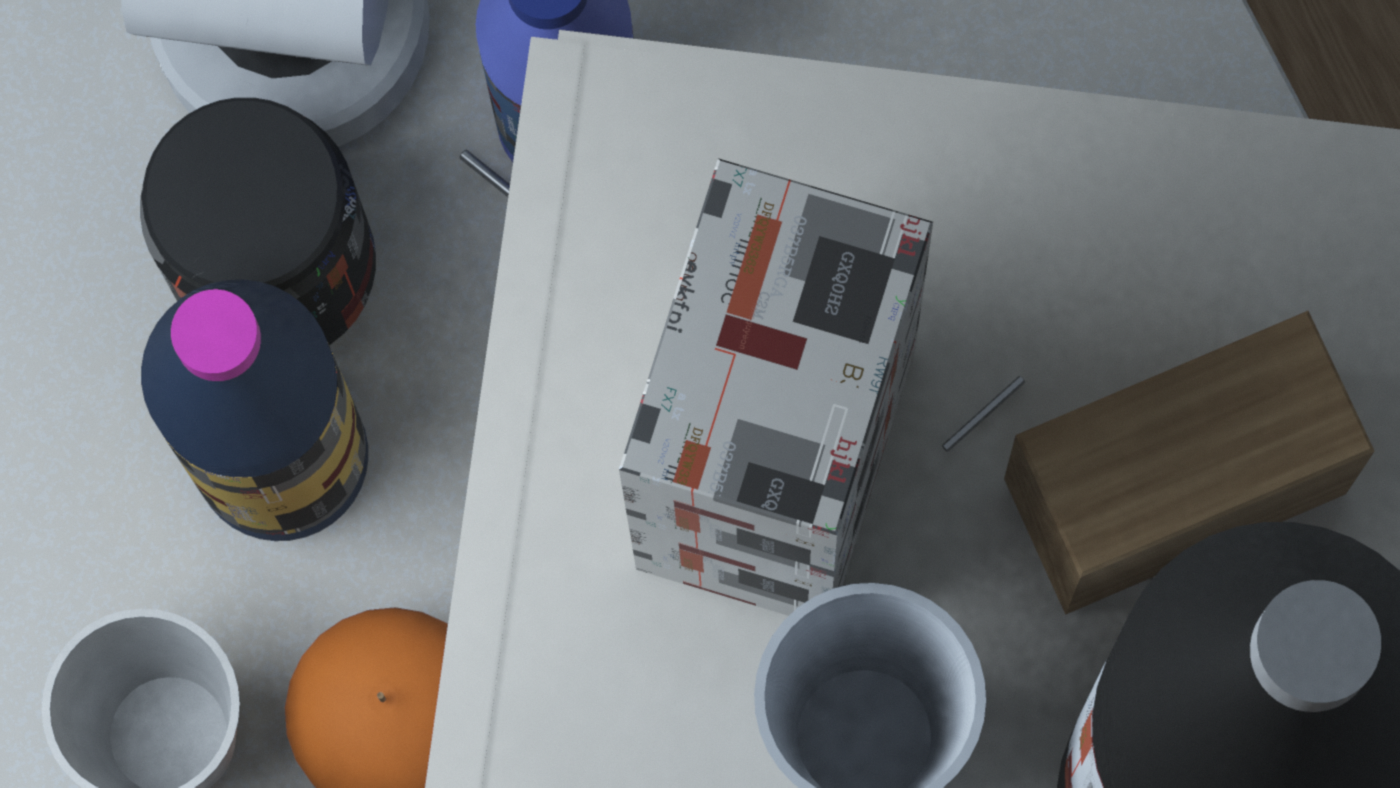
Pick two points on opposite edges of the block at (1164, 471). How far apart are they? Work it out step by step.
True span ≈ 11.0 cm
Opposite edges: (1027, 530), (1347, 393)
Span in the image = √((1347 − 1027)² + (530 − 393)²) = 348 px
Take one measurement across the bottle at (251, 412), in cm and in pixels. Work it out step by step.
True span ≈ 6.7 cm
Opposite edges: (178, 459), (335, 361)
Span in the image = √((335 − 178)² + (459 − 361)²) = 185 px
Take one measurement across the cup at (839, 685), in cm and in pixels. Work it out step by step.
True span ≈ 6.7 cm
Opposite edges: (755, 685), (984, 685)
Span in the image = 984 − 755 = 229 px
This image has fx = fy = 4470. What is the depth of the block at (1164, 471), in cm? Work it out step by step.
Depth = focal length × true span ÷ span in the image = 4470 × 11.0 ÷ 348 = 141.3 cm
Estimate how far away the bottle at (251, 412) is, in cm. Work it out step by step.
Depth = focal length × true span ÷ span in the image = 4470 × 6.7 ÷ 185 = 161.9 cm
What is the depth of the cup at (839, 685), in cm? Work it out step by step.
Depth = focal length × true span ÷ span in the image = 4470 × 6.7 ÷ 229 = 130.8 cm
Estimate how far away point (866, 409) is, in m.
1.245
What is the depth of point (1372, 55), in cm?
267.1
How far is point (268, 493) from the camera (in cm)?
167.4
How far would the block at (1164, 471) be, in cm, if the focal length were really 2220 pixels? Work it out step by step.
Depth = focal length × true span ÷ span in the image = 2220 × 11.0 ÷ 348 = 70.2 cm
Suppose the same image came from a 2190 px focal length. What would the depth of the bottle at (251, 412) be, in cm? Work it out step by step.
Depth = focal length × true span ÷ span in the image = 2190 × 6.7 ÷ 185 = 79.3 cm
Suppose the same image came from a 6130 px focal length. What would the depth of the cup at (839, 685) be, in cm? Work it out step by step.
Depth = focal length × true span ÷ span in the image = 6130 × 6.7 ÷ 229 = 179.3 cm
